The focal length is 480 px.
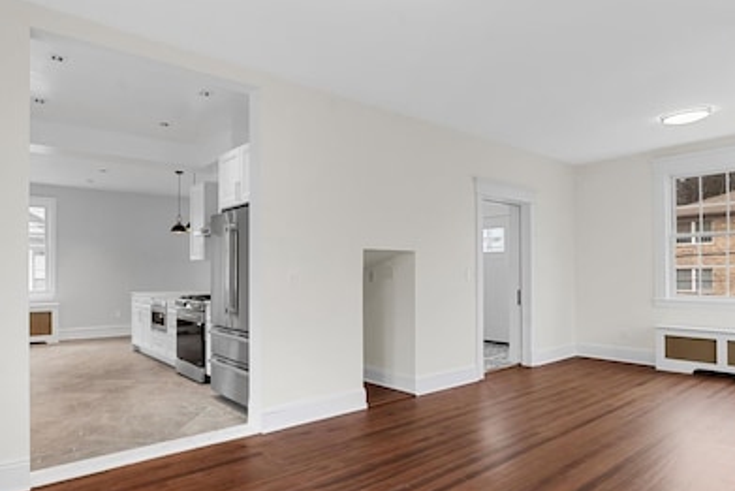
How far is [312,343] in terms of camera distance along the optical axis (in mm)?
3848

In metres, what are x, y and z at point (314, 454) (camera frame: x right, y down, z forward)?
(-0.37, 1.40, 3.09)

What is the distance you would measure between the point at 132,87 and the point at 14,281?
2.29 metres

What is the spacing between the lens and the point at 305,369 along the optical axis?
3784mm

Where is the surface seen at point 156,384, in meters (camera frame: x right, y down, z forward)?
(-2.32, 1.53, 4.94)

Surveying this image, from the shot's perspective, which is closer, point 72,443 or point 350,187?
point 72,443

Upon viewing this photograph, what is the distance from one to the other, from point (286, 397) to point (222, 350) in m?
1.01

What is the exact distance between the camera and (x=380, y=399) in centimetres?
451

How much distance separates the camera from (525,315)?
6.31 meters

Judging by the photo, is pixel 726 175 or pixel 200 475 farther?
pixel 726 175

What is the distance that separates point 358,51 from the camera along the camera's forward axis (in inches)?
134

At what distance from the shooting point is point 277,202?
3.67 m

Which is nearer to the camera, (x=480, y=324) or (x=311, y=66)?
(x=311, y=66)

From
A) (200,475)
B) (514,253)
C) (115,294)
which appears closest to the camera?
(200,475)

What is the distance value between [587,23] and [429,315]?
2812 mm

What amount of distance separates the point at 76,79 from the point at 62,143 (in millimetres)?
1510

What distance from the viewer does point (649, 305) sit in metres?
6.36

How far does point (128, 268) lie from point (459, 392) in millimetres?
7161

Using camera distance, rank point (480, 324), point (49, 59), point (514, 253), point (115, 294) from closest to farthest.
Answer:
1. point (49, 59)
2. point (480, 324)
3. point (514, 253)
4. point (115, 294)

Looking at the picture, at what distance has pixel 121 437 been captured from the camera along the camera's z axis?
10.8 feet

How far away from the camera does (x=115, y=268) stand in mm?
8915

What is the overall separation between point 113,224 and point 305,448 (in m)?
7.56

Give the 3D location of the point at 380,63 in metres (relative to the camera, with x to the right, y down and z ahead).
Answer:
(0.07, -1.31, 3.59)
